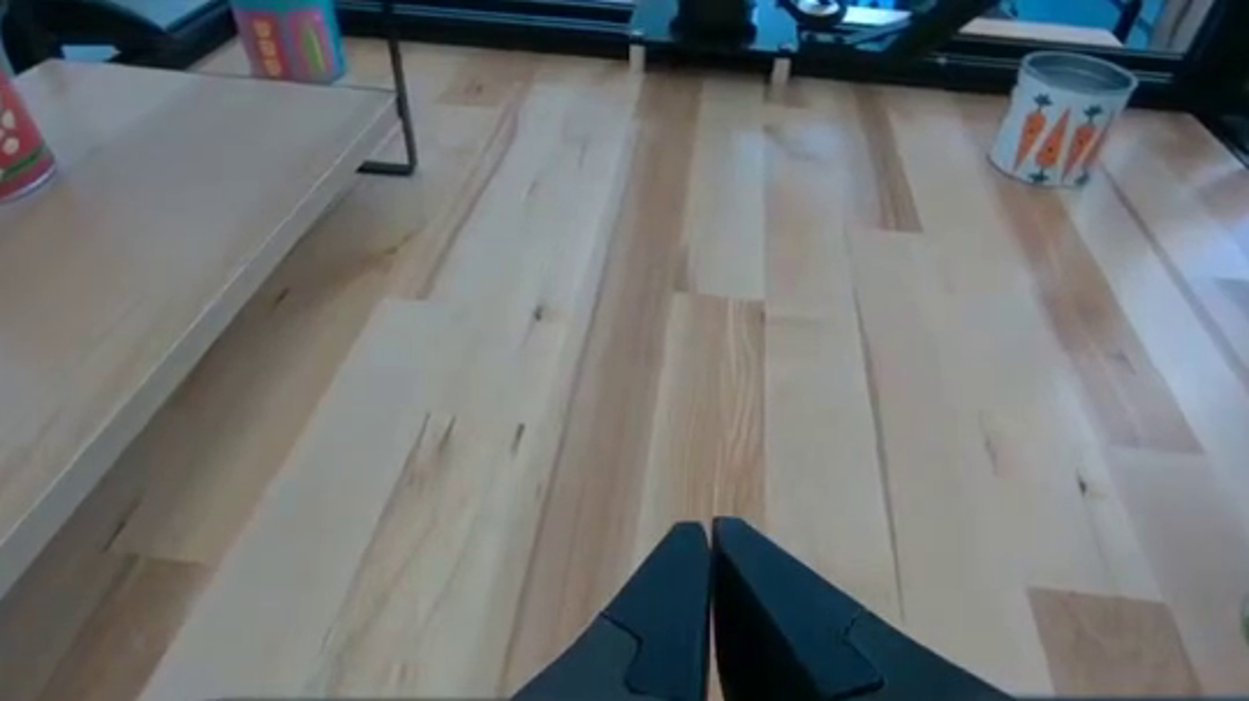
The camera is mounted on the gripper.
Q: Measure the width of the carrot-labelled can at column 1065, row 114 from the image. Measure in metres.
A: 0.056 metres or so.
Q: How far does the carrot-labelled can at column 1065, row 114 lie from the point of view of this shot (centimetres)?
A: The carrot-labelled can at column 1065, row 114 sits about 42.1 centimetres away.
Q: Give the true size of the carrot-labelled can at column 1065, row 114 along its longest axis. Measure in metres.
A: Roughly 0.079 metres.
